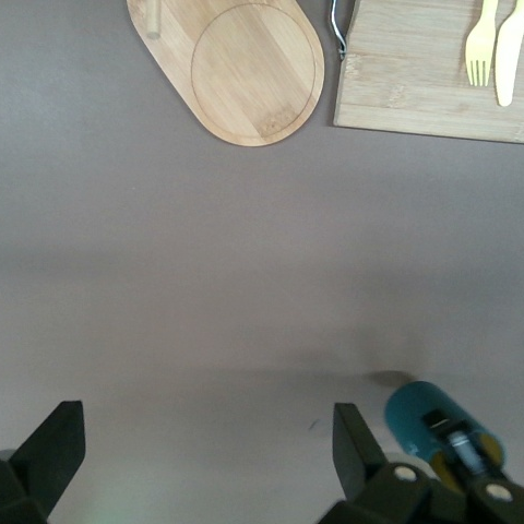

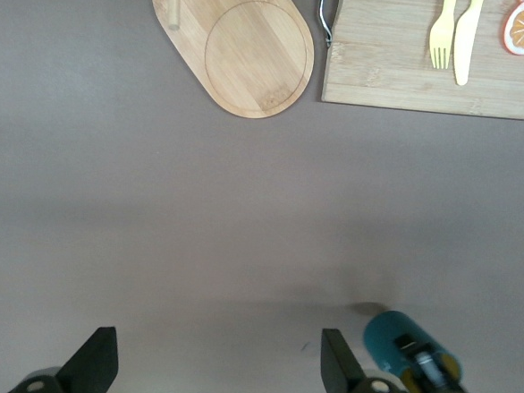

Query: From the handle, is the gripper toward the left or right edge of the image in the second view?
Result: right
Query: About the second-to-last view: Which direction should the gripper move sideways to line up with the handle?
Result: left
